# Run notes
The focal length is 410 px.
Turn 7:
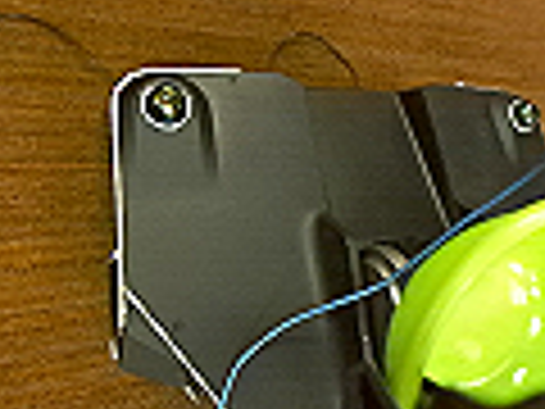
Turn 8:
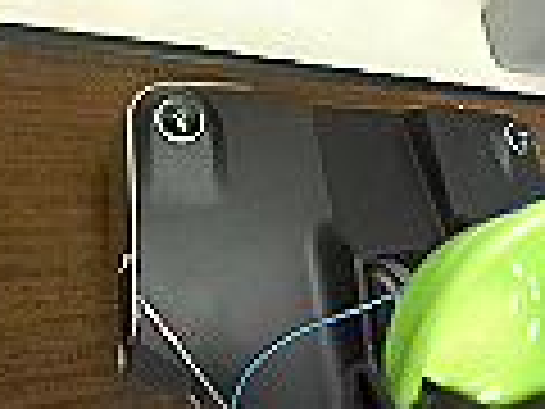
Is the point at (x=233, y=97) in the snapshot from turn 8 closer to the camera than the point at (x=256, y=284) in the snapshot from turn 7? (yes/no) No
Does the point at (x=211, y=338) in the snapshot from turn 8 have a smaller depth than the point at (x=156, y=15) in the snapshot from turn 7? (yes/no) Yes
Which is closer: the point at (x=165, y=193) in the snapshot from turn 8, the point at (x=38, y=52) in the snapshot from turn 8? point at (x=165, y=193) in the snapshot from turn 8
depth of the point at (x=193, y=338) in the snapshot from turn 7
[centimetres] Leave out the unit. 40.6
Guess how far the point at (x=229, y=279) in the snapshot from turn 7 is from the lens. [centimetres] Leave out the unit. 43.3
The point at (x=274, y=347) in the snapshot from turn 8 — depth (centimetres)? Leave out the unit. 42.1
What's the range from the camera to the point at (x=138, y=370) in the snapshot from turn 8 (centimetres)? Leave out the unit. 47.0
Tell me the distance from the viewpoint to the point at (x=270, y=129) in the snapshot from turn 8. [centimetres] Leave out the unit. 52.6
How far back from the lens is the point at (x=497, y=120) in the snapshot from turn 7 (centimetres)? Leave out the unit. 62.9
